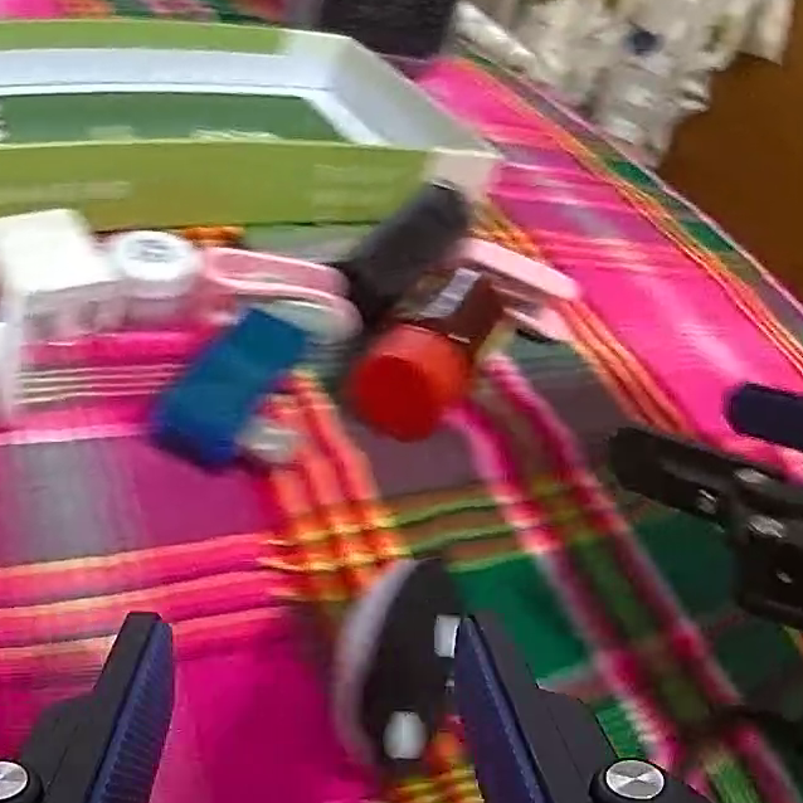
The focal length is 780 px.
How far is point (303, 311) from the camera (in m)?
0.230
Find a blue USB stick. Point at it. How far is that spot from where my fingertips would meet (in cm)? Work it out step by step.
Where the fingertips would meet: at (310, 634), depth ~ 13.1 cm
Blue USB stick: at (212, 402), depth ~ 19.0 cm
Ahead = object depth - fingertip depth = 19.0 - 13.1 = 5.9 cm
Right of the fingertips ~ -2.4 cm
Down from the fingertips ~ -4.2 cm
Distance = sqrt(ahead**2 + right**2 + down**2) = sqrt(5.9**2 + (-2.4)**2 + (-4.2)**2) = 7.6 cm
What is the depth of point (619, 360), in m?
0.279
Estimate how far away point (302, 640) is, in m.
0.164
